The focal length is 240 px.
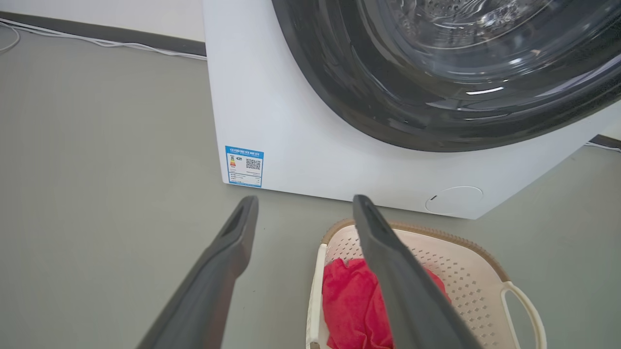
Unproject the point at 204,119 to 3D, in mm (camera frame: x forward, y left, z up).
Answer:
(712, 311, 162)

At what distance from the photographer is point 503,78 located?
0.321m

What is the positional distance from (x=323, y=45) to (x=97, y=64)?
0.926 m

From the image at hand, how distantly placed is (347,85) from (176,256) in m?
0.426

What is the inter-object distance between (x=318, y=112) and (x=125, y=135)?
1.798 ft

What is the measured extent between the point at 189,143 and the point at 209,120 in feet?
0.333

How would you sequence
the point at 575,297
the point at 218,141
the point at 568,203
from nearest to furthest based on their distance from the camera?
the point at 218,141 < the point at 575,297 < the point at 568,203

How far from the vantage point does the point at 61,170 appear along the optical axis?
1.679 feet

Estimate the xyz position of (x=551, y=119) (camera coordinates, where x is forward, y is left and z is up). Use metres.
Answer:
(0.325, -0.340, 0.078)

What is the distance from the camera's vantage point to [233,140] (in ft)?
1.447

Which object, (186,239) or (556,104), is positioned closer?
(556,104)

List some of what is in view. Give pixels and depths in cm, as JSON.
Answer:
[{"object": "white washing machine", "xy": [290, 121], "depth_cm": 39.3}]

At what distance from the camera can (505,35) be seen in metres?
0.305

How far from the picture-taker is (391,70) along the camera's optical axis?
30.4 cm

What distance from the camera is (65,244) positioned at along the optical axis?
1.365ft

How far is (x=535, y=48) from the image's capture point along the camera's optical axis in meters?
0.304

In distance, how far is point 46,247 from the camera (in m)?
0.405

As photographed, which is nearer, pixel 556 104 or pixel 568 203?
pixel 556 104
